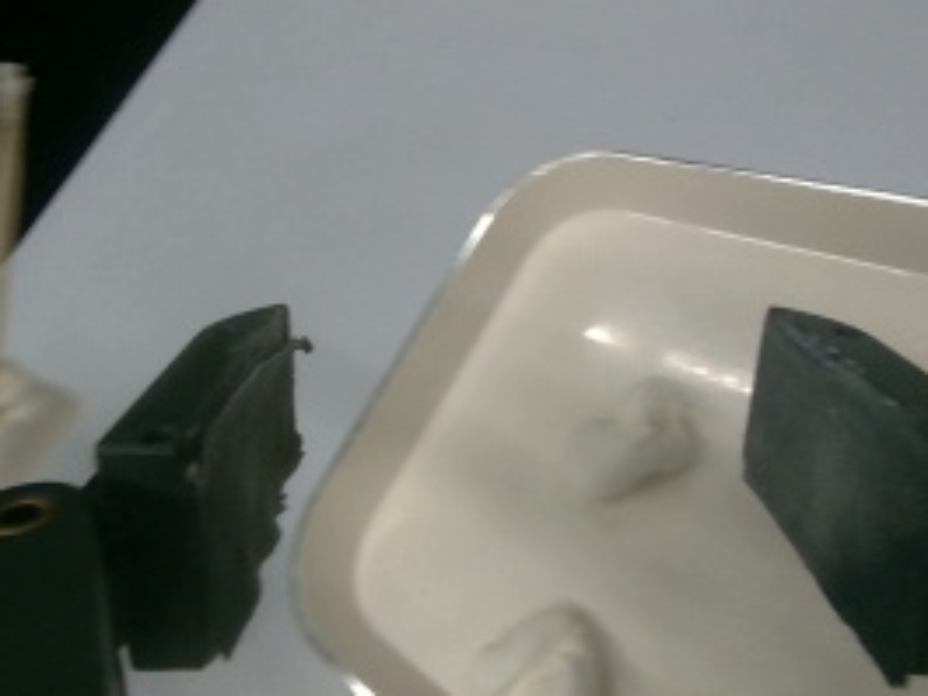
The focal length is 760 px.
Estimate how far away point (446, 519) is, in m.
0.201
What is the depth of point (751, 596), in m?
0.155
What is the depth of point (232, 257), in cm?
31.6
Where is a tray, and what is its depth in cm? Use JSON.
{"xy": [635, 253], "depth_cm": 21.0}
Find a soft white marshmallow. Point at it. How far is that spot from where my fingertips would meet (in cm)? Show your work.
Where the fingertips would meet: at (506, 379), depth ≈ 11.2 cm
Soft white marshmallow: at (537, 669), depth ≈ 16.3 cm
Forward = object depth - fingertip depth = 16.3 - 11.2 = 5.1 cm
Right of the fingertips ≈ 1.1 cm
Down from the fingertips ≈ 6.6 cm
Total distance = √(forward² + right² + down²) = √(5.1² + 1.1² + 6.6²) = 8.4 cm
